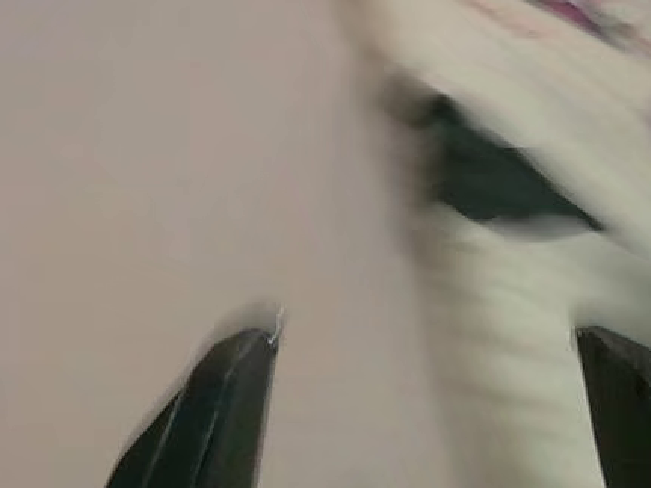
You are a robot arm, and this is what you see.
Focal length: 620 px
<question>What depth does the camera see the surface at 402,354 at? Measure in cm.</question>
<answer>25.2 centimeters.</answer>
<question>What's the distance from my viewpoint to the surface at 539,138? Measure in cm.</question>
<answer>34.0 centimeters.</answer>
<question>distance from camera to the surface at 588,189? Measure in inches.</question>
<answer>12.3 inches.</answer>
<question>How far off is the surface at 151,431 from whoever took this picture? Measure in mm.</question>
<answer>79 millimeters.</answer>
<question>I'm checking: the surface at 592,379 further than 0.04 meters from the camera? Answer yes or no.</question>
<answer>Yes.</answer>
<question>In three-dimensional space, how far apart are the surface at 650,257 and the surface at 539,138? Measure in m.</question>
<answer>0.097 meters.</answer>
